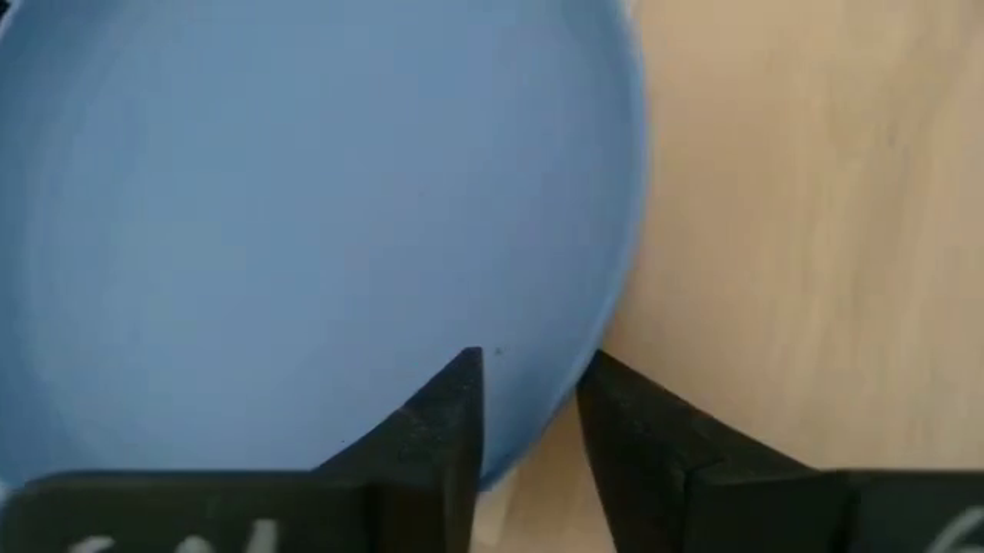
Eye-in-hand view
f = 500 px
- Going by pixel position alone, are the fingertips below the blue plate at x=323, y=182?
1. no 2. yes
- 2.
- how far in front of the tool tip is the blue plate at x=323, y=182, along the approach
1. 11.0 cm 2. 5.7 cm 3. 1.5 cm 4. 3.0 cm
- 2.
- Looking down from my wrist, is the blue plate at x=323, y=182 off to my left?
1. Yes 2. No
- 1.
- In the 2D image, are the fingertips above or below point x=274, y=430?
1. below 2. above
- 2.
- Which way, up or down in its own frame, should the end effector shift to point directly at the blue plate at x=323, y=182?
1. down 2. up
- 2.
